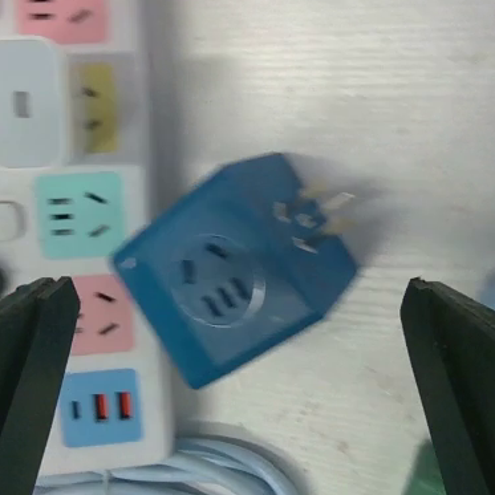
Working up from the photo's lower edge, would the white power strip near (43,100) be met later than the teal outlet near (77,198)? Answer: Yes
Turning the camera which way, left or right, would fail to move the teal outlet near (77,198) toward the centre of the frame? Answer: Right
